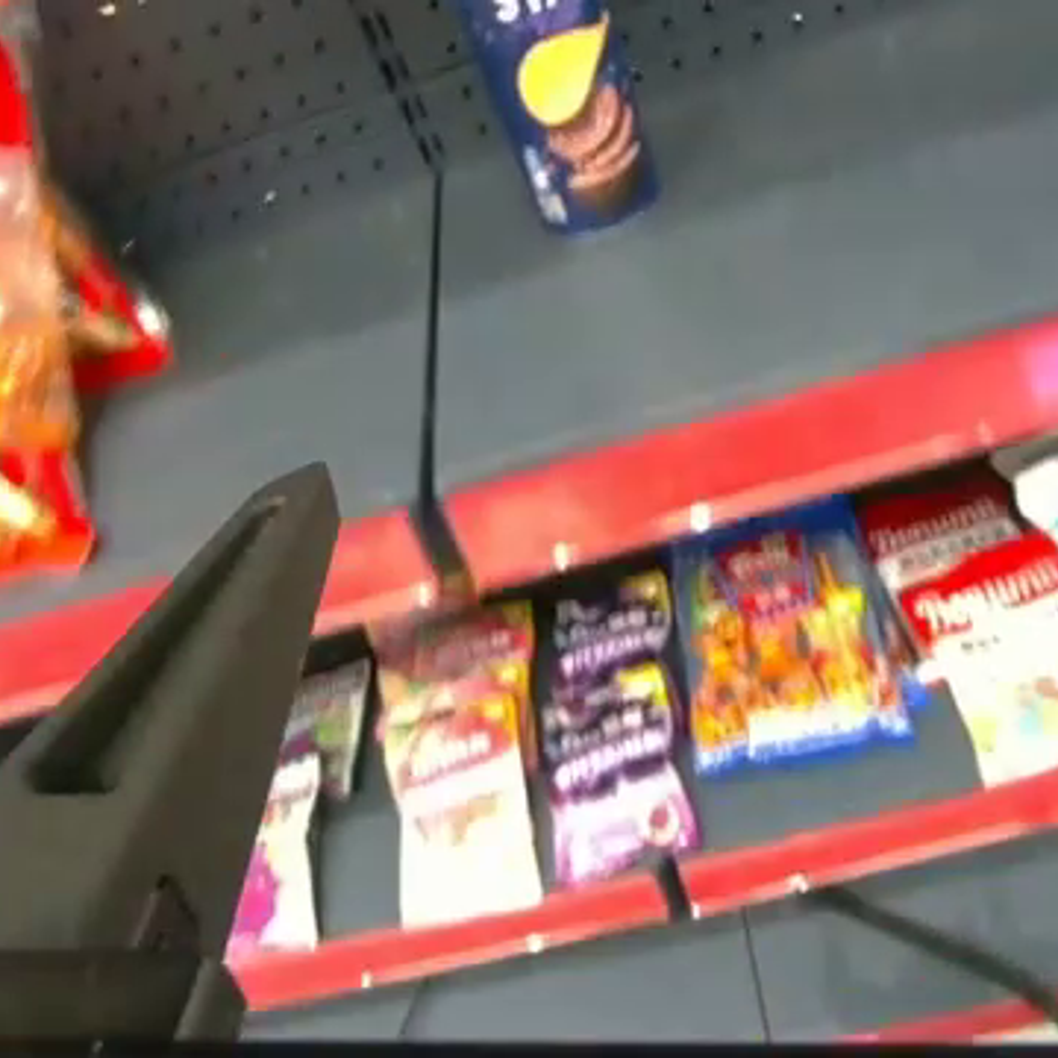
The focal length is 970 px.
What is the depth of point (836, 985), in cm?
96.2
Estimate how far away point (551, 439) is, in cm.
38.9
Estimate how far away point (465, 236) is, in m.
0.526
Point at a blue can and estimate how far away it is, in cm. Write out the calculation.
Location: (556, 72)
Edge pixels: (504, 122), (630, 79)
Span in pixels = sqrt((630 - 504)^2 + (122 - 79)^2) = 133 px
Physical span ≈ 6.2 cm
Distance from the camera = focal length * physical span / span in pixels = 970 * 6.2 / 133 = 45.2 cm
